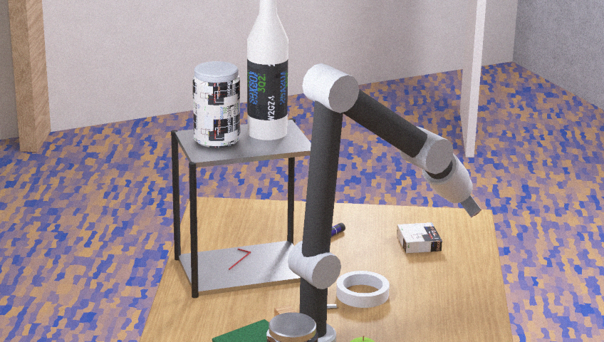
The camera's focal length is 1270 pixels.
Side to side, the width of the jar at (216, 104) is about 0.3ft.
The estimated length of the jar at (216, 104) is 0.5ft.
The real-world width of the box at (419, 237) is close to 0.3ft.
